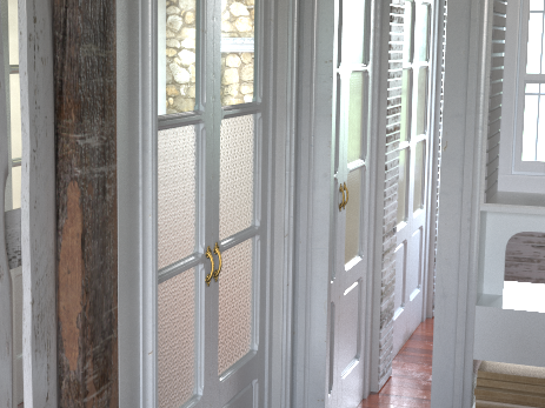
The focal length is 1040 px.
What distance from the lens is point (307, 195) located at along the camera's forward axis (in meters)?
3.71

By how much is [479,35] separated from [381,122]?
1.67m

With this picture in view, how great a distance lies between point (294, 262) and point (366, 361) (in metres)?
1.57

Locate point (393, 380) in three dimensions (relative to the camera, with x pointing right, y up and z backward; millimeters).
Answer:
(627, -921, -5518)

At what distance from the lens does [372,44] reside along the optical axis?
4.91 meters

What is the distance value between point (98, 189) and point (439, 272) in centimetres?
166

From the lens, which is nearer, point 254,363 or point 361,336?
point 254,363

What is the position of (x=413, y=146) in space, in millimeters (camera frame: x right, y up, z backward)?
(801, 330, -6068)

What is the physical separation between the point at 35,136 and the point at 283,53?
5.17 ft

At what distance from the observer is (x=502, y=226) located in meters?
3.73

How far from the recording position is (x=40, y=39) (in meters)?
2.09

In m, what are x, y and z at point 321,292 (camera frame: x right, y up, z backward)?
(0.17, -0.32, -3.76)

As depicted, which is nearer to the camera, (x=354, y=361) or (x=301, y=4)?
(x=301, y=4)

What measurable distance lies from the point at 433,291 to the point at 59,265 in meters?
4.81

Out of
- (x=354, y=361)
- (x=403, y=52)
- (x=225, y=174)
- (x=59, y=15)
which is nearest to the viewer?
(x=59, y=15)

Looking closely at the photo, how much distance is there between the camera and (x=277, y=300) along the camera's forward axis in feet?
12.0

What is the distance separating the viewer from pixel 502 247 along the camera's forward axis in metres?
3.74

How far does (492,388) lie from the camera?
3.61 meters

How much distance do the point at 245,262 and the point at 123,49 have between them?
125 cm

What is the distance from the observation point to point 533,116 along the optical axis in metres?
3.81

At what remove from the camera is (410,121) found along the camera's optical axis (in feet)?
19.5

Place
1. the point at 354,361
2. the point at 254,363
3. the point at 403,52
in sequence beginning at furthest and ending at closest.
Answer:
the point at 403,52, the point at 354,361, the point at 254,363

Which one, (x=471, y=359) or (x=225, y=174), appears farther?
(x=471, y=359)
